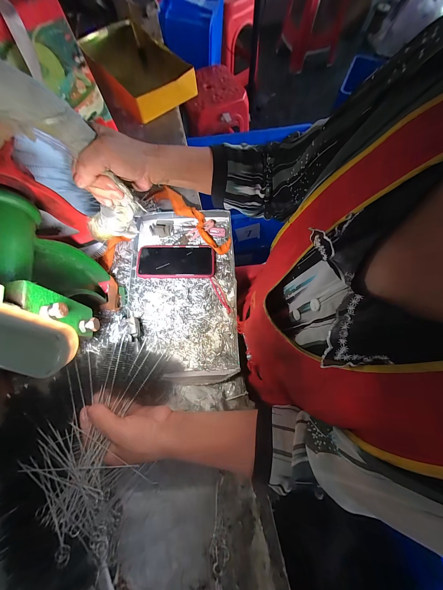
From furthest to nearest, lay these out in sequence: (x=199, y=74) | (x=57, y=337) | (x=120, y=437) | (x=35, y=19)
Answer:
(x=199, y=74) → (x=35, y=19) → (x=120, y=437) → (x=57, y=337)

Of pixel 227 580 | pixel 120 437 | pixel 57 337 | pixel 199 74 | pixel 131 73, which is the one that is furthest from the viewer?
pixel 199 74

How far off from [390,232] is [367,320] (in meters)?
0.065

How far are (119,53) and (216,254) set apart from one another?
0.799 m

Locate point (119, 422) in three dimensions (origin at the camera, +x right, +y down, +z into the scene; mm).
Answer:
(-126, 157, 266)

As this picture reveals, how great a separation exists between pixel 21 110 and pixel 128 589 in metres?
0.599

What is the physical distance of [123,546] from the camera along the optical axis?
32.7cm

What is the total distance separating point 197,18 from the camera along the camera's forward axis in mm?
1000

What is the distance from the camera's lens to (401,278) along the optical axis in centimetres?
15.2

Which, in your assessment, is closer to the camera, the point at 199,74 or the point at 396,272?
the point at 396,272

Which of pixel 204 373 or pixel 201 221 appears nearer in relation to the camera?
pixel 204 373

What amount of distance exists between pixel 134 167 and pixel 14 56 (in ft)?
1.392

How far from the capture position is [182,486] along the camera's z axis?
1.167 ft

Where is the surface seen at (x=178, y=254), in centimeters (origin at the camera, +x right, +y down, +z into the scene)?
(-9.2, -8.7, 46.8)

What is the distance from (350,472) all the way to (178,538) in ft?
1.002

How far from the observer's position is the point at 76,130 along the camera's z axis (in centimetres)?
21.3

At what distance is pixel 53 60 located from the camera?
42.9 cm

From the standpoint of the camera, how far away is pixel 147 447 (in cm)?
25.2

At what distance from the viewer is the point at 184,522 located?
0.339 metres

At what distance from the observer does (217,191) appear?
1.113 ft

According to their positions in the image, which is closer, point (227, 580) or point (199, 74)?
point (227, 580)

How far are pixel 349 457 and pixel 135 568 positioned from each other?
0.375m

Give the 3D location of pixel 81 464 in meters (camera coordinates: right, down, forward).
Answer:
(-0.166, 0.202, 0.258)
